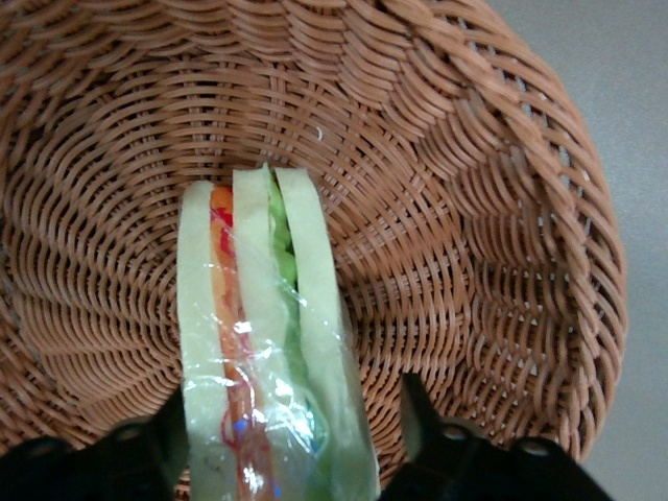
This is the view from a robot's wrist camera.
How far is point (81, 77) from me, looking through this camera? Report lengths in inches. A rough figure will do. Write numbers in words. Six inches
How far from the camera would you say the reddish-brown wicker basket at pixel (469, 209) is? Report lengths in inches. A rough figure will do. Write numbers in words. Six inches
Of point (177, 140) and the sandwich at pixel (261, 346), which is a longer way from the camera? Point (177, 140)
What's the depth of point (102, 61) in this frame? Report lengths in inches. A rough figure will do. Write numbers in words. Six inches
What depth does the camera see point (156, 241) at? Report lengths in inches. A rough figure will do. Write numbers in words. Seven inches
